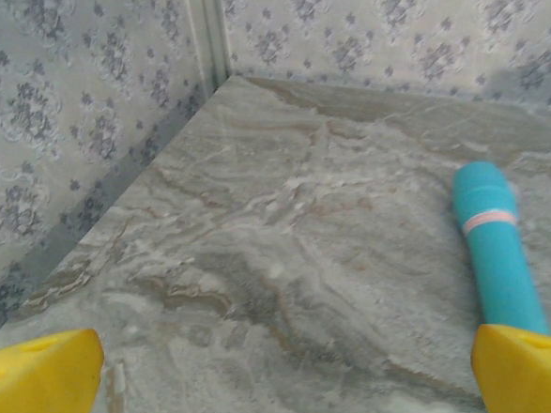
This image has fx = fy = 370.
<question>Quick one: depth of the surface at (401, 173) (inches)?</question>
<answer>Roughly 14.6 in from the viewpoint.</answer>
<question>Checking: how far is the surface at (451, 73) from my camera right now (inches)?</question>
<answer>Maybe 18.8 in.</answer>
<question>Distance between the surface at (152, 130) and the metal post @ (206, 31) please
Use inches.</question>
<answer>They're about 6.7 in apart.</answer>
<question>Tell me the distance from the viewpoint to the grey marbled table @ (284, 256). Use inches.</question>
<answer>Roughly 12.0 in.</answer>
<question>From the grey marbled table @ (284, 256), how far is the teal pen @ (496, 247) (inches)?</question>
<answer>Estimated: 6.1 in.</answer>
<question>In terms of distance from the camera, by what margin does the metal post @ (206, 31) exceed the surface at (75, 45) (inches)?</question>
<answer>About 7.1 in.</answer>
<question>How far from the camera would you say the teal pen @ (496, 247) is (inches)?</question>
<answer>Around 10.1 in.</answer>
